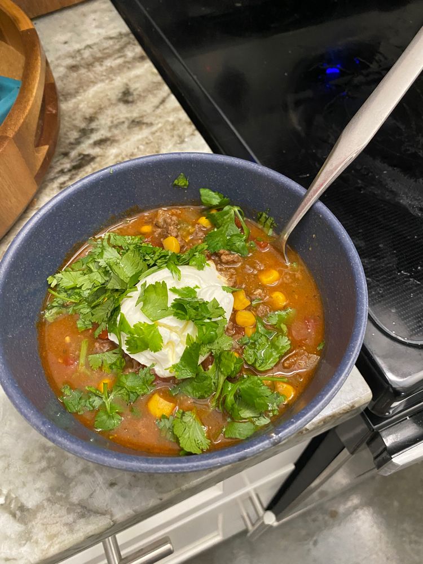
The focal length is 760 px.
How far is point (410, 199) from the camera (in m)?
0.389
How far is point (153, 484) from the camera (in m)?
0.329
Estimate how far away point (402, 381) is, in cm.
33.2
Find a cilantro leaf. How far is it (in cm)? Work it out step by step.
Location: (249, 398)
Endpoints: (221, 396), (282, 400)
Size in pixels = √((282 − 221)² + (400 − 396)²) = 61 px
Actual size ≈ 2.5 cm
Depth = focal length × actual size / size in pixels = 760 × 2.5 / 61 = 31.1 cm
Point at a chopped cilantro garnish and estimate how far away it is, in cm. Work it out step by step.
Location: (111, 277)
Endpoints: (45, 309), (205, 243)
Size in pixels = √((205 − 45)² + (309 − 243)²) = 173 px
Actual size ≈ 7.9 cm
Depth = focal length × actual size / size in pixels = 760 × 7.9 / 173 = 34.7 cm
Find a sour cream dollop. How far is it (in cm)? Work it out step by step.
Location: (171, 322)
Endpoints: (135, 358), (215, 266)
Size in pixels = √((215 − 135)² + (358 − 266)²) = 122 px
Actual size ≈ 5.3 cm
Depth = focal length × actual size / size in pixels = 760 × 5.3 / 122 = 33.0 cm
